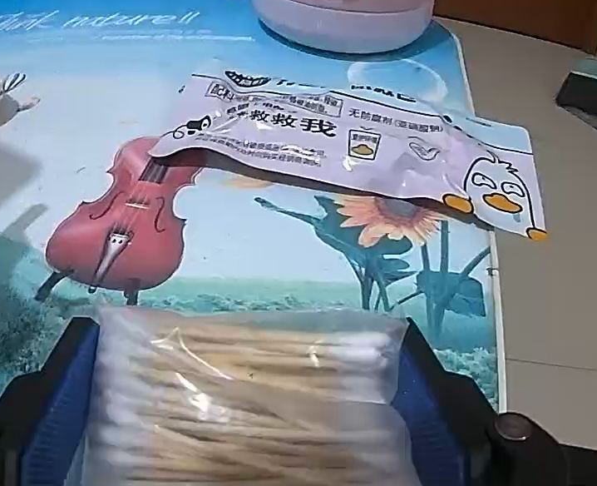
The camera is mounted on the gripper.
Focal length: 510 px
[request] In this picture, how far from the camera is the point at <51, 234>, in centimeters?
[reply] Roughly 15.9 cm.
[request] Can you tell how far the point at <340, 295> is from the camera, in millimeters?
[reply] 152 mm.
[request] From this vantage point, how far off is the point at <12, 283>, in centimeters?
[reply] The camera is 14.3 cm from the point at <12, 283>.
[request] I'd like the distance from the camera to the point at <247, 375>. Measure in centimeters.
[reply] I'd say 10.9 cm.
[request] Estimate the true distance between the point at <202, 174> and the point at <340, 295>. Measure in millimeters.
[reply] Around 70 mm.
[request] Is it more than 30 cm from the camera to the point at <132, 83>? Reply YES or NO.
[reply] NO.
